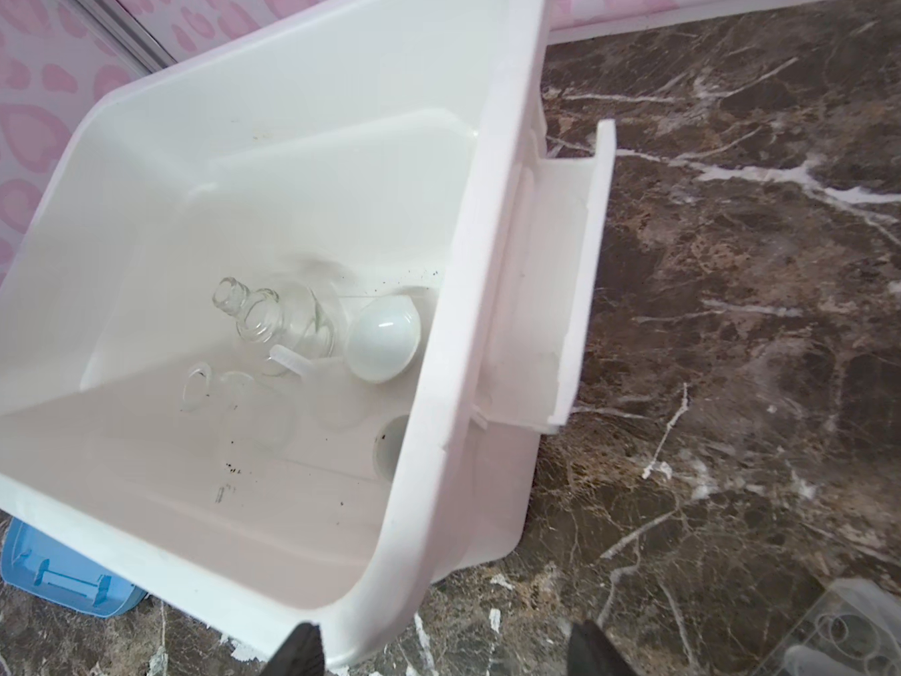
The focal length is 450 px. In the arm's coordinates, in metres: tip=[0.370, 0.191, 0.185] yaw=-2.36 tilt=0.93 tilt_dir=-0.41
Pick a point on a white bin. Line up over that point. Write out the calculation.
White bin: pixel (335, 148)
Going straight down, the gripper lands at: (581, 606)
Offset right in the picture ≈ -0.097 m
Offset up in the picture ≈ 0.241 m
Picture right, in the arm's axes = (cos(yaw), sin(yaw)) = (cos(-2.36), sin(-2.36)) = (-0.710, -0.704)
Picture up, in the arm's axes = (-sin(yaw), cos(yaw)) = (0.704, -0.710)
Move = offset right * picture right + offset up * picture up = -0.097 * (-0.710, -0.704) + 0.241 * (0.704, -0.710) = (0.239, -0.103) m
Goal = tip + move = (0.370, 0.191) + (0.239, -0.103) = (0.609, 0.088) m
Distance to move = sqrt(0.239^2 + (-0.103)^2) = 0.260 m
Lined up before the move (within 0.02 m)? 0.260 >= 0.02, so no
